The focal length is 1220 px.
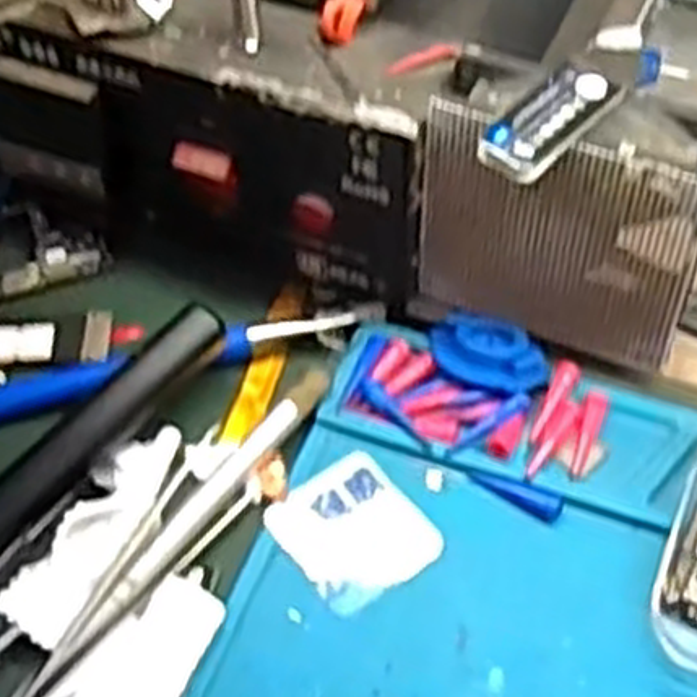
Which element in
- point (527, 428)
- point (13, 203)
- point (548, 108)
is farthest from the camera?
point (13, 203)

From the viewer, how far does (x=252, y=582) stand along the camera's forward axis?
335 mm

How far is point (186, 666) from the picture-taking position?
1.056ft

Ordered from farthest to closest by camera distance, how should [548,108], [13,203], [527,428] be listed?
[13,203] > [527,428] > [548,108]

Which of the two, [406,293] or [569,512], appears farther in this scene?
[406,293]

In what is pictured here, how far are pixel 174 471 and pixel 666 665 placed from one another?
0.144 meters

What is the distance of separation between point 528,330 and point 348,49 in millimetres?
100

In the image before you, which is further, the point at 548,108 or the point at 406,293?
the point at 406,293

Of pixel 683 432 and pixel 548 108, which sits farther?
pixel 683 432

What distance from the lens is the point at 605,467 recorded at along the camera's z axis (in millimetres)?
351

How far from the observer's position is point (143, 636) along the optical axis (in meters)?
0.326

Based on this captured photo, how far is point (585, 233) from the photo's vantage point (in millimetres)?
343

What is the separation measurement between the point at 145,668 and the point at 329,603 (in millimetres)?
51

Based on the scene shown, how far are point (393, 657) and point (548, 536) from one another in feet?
0.181

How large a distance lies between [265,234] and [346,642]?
129 mm

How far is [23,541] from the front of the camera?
0.339 m

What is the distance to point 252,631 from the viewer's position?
1.072ft

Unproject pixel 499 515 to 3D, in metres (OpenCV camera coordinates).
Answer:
(0.042, 0.047, 0.345)

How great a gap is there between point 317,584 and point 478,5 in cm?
17.4

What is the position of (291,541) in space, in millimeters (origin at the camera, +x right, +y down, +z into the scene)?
(-16, 54, 342)

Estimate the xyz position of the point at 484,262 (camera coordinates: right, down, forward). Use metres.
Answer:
(0.040, -0.026, 0.360)

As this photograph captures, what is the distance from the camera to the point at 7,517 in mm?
339

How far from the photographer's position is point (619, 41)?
1.102 feet
